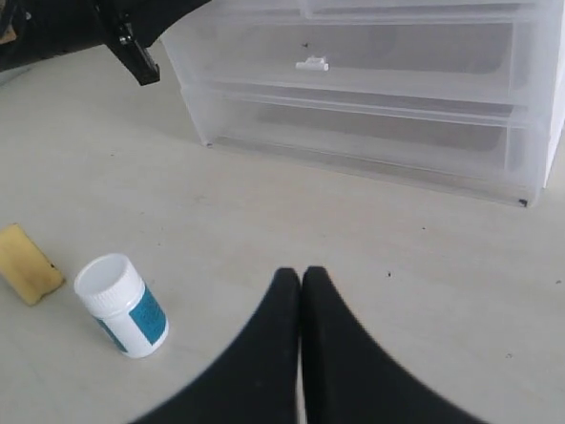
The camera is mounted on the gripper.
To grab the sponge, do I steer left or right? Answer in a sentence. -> The answer is left.
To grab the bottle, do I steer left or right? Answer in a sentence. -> The answer is left.
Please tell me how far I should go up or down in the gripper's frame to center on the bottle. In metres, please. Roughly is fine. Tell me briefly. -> A correction of 0.11 m down.
